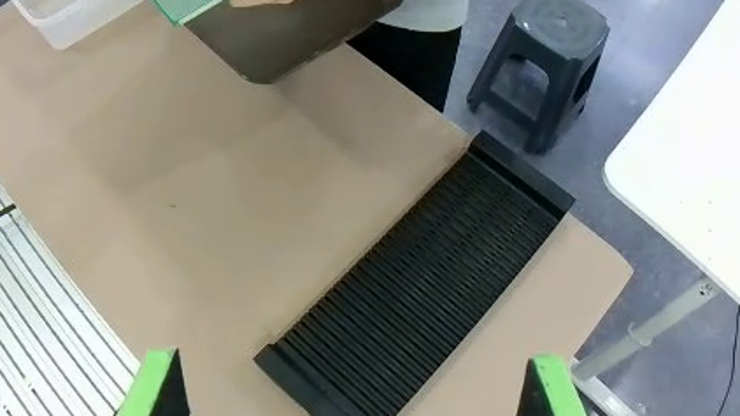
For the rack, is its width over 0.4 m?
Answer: no
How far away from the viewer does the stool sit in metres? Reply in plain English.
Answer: That's 1.74 m.
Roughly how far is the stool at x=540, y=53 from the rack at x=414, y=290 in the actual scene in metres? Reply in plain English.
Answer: It comes to 1.16 m.
